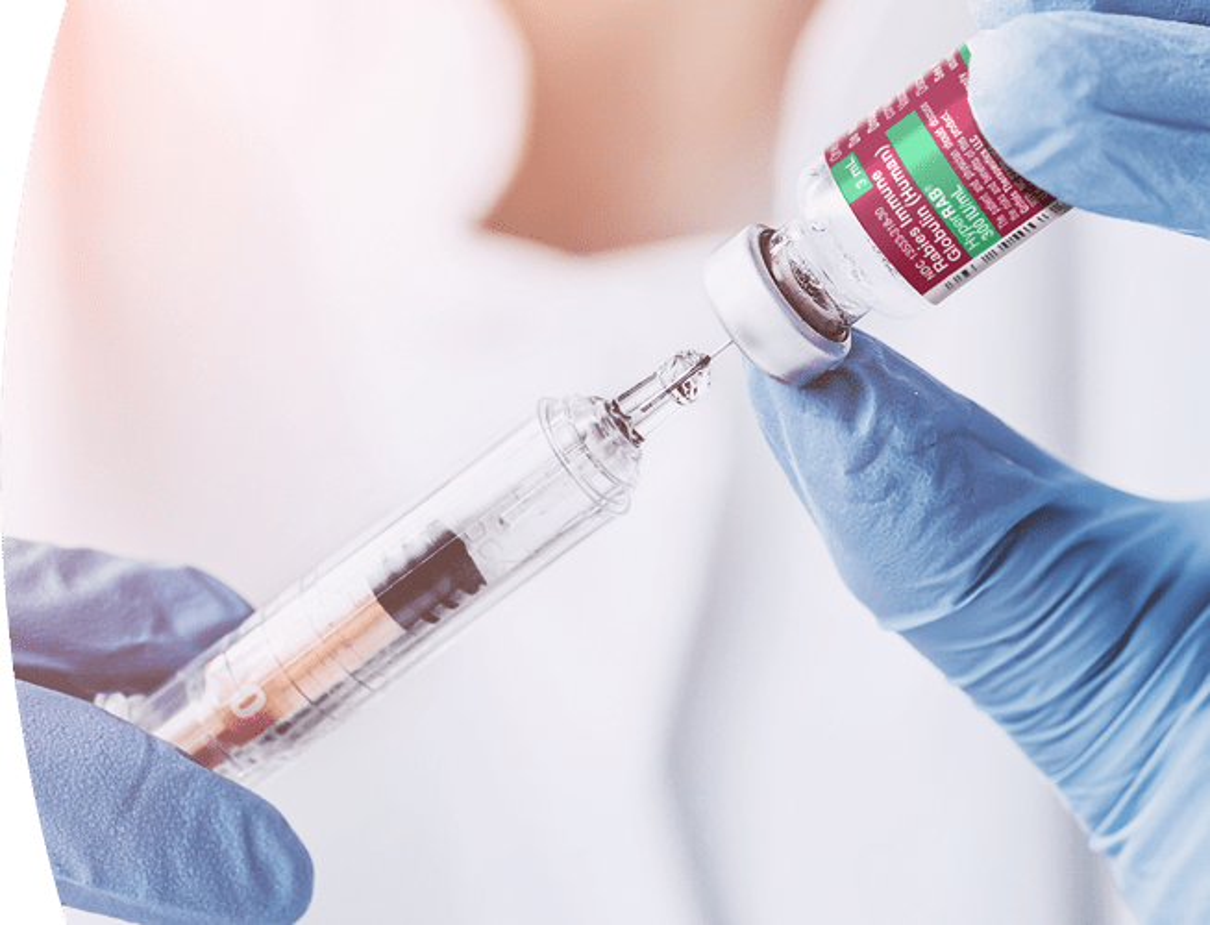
Q: Measure the syringe at pixel (409, 583) to the vial white cap at pixel (765, 315), straight line. Report lengths in cm.
A: 6.5
Q: Estimate the camera's range to the vial at pixel (876, 230). Report lengths in cm.
A: 15.8
Q: Find the difference in distance from the camera, the point at (411, 550) versus the label barcode at pixel (998, 250). Report lengths in cm.
A: 3.4
